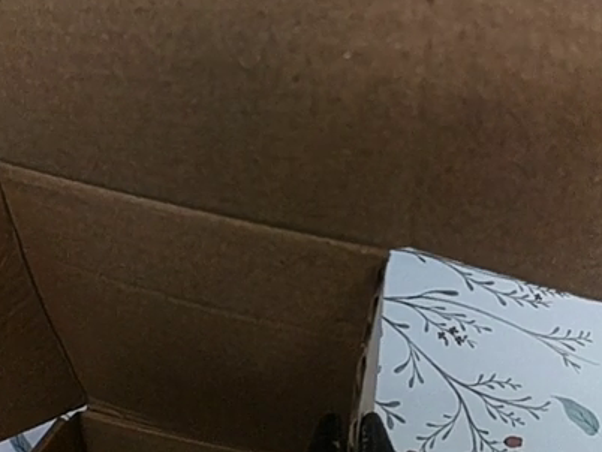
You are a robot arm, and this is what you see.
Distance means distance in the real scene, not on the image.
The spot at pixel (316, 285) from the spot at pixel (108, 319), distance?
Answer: 2.6 inches
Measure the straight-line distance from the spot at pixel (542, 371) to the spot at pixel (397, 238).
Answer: 6.8 inches
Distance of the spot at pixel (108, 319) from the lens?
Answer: 5.1 inches
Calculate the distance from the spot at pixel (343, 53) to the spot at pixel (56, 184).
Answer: 3.1 inches
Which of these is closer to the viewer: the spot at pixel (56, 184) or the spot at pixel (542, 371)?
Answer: the spot at pixel (56, 184)
